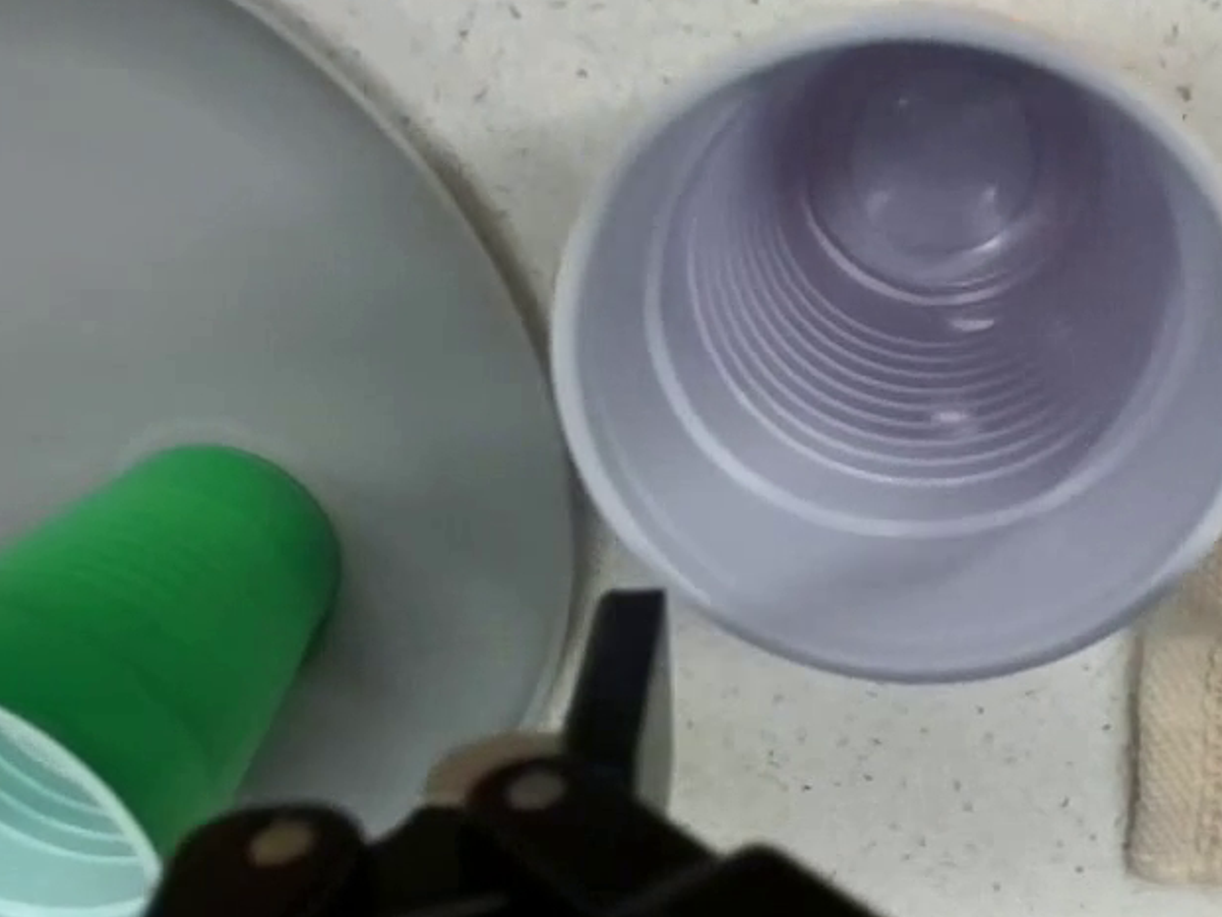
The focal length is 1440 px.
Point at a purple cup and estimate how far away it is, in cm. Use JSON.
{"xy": [917, 323], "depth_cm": 28.1}
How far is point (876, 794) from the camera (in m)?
0.365
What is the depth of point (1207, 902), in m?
0.364
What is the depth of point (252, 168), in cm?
30.9
